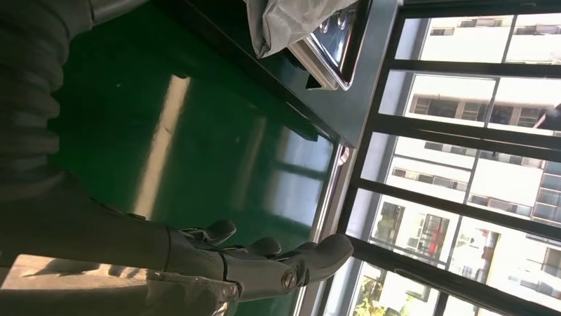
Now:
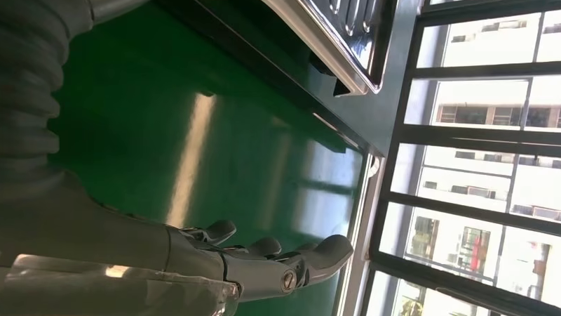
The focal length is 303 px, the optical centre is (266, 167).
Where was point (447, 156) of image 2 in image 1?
[416, 147]
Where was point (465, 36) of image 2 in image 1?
[444, 30]
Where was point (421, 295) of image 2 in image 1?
[382, 275]
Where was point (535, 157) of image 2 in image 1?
[494, 153]
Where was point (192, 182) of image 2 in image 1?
[164, 164]
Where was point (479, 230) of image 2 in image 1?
[439, 218]
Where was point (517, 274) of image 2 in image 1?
[468, 259]
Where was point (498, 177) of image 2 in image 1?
[460, 169]
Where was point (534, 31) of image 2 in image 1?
[506, 31]
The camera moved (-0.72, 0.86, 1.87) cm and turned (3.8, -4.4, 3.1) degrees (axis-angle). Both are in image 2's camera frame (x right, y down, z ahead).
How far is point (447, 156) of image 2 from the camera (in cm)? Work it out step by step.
Match in image 1: (416, 147)
Lens distortion: small
Corrected for the turn = (416, 147) rotated by (-3.8, 4.4, -3.1) degrees = (445, 158)
Parallax in x = 445 - 447 = -2 px, too small to triangulate
Estimated depth: about 245.9 cm
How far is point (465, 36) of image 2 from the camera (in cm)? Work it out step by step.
Match in image 1: (444, 30)
Lens distortion: small
Corrected for the turn = (444, 30) rotated by (-3.8, 4.4, -3.1) degrees = (464, 37)
Parallax in x = 464 - 465 = -1 px, too small to triangulate
Estimated depth: about 253.5 cm
